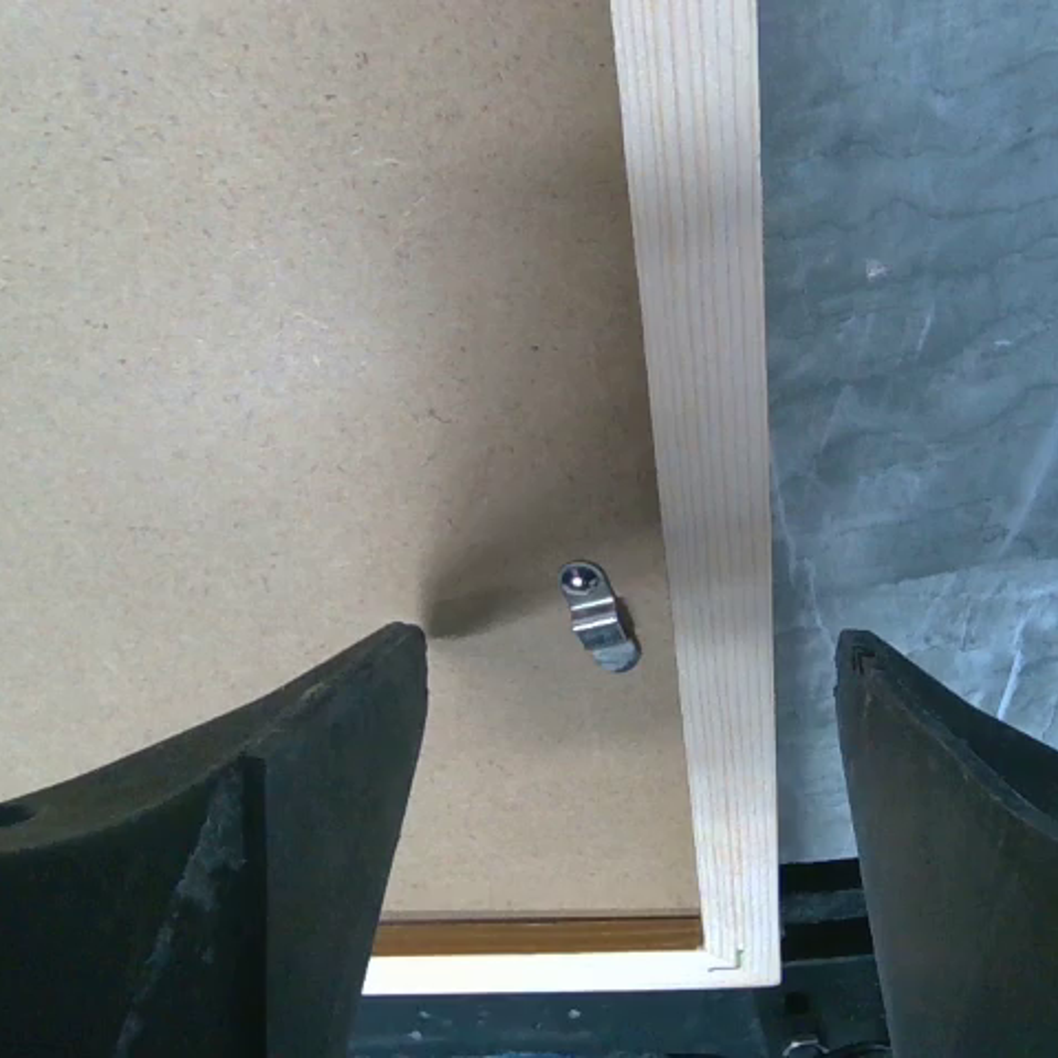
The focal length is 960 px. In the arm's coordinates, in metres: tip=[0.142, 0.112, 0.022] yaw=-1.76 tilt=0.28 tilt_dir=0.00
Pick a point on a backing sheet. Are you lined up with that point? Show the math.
Backing sheet: at (153, 287)
Going straight down, the gripper lands at: (630, 618)
Error right in the image ≈ -0.062 m
Error up in the image ≈ 0.055 m
Image right, in the arm's axes = (cos(yaw), sin(yaw)) = (cos(-1.76), sin(-1.76)) = (-0.188, -0.982)
Image up, in the arm's axes = (-sin(yaw), cos(yaw)) = (0.982, -0.188)
Move = error right × image right + error up × image up = -0.062 × (-0.188, -0.982) + 0.055 × (0.982, -0.188) = (0.066, 0.051) m
Target = tip + move = (0.142, 0.112) + (0.066, 0.051) = (0.208, 0.163) m
Length of the move = √(0.066² + 0.051²) = 0.083 m
Lined up (within 0.02 m)? 0.083 ≥ 0.02, so no
